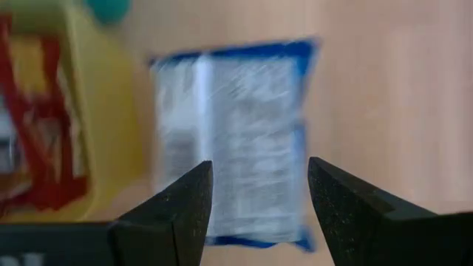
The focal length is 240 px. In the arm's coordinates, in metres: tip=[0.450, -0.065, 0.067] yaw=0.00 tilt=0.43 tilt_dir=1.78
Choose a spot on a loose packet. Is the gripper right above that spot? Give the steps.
Loose packet: at (233, 140)
Where the gripper would land: (259, 161)
Offset right in the picture ≈ -0.017 m
Offset up in the picture ≈ 0.016 m
Picture right, in the arm's axes = (cos(yaw), sin(yaw)) = (cos(0.00), sin(0.00)) = (1.000, 0.000)
Picture up, in the arm's axes = (-sin(yaw), cos(yaw)) = (0.000, 1.000)
Move = offset right × picture right + offset up × picture up = -0.017 × (1.000, 0.000) + 0.016 × (0.000, 1.000) = (-0.017, 0.016) m
New position = tip + move = (0.450, -0.065) + (-0.017, 0.016) = (0.433, -0.049) m
Length of the move = √((-0.017)² + 0.016²) = 0.023 m
Lined up (within 0.02 m)? 0.023 ≥ 0.02, so no
